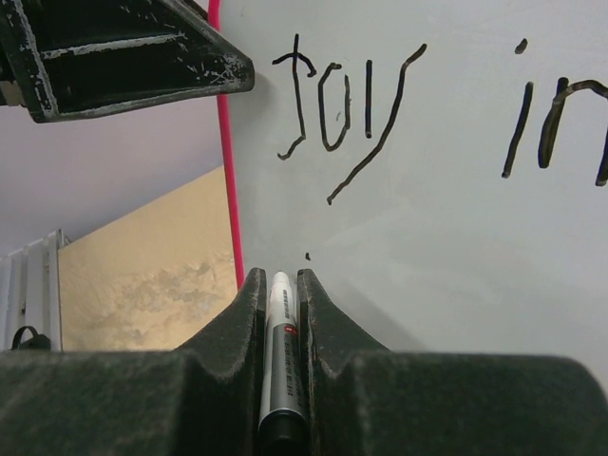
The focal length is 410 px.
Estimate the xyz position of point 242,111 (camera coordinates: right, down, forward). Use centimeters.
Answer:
(-3.1, -5.8, 20.4)

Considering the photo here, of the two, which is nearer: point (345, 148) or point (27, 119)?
point (345, 148)

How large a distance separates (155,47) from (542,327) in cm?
17.8

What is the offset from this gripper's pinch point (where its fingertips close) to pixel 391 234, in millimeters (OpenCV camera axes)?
(45, -26, 30)

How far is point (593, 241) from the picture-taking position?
134 millimetres

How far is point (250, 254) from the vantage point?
0.240m

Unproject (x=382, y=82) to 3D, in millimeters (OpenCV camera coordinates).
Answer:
(29, -55, 157)

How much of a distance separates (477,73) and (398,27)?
0.032m

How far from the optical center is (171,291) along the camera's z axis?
439 mm

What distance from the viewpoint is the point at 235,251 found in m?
0.248

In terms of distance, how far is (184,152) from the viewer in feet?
1.956

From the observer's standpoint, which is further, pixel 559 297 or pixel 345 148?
pixel 345 148

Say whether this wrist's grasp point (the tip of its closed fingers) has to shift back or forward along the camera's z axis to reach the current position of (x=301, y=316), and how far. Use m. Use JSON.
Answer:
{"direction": "back", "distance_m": 0.031}

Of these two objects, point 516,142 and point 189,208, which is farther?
point 189,208

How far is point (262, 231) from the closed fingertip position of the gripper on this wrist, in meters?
0.085

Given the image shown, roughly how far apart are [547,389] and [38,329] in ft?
1.725

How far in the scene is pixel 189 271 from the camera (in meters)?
0.453

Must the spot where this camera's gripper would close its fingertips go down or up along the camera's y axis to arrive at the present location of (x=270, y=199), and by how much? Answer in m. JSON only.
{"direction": "up", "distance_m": 0.043}

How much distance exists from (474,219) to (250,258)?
130 millimetres

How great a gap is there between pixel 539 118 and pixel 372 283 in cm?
9.6

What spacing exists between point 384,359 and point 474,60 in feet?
0.416

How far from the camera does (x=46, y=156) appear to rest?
51.3 centimetres

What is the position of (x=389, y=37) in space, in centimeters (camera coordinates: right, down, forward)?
(3.0, -6.8, 15.0)

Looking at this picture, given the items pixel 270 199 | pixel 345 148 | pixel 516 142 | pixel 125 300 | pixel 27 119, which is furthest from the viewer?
pixel 27 119

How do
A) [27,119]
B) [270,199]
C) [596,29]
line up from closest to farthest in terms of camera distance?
[596,29], [270,199], [27,119]

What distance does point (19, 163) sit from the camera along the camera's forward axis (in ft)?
1.652

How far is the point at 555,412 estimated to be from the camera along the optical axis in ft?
0.103
